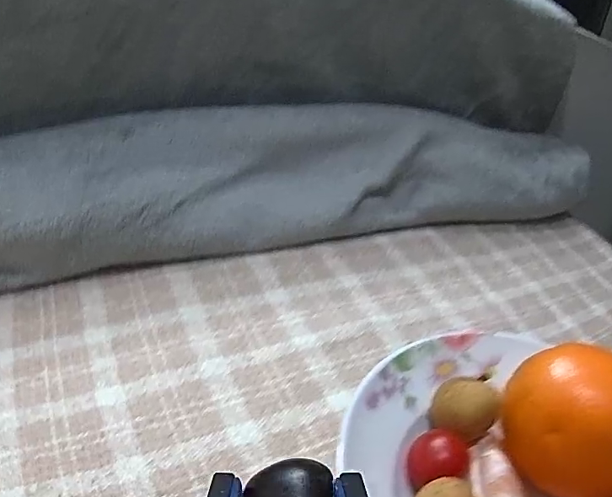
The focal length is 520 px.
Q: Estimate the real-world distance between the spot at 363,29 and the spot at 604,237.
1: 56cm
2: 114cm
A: 1: 56cm
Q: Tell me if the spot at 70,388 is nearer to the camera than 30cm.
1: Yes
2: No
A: 1: Yes
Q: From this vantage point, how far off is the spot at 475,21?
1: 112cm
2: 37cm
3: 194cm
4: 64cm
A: 2: 37cm
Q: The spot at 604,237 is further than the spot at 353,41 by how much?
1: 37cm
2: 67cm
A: 1: 37cm
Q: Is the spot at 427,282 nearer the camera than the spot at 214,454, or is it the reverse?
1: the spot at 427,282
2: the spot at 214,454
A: 2: the spot at 214,454
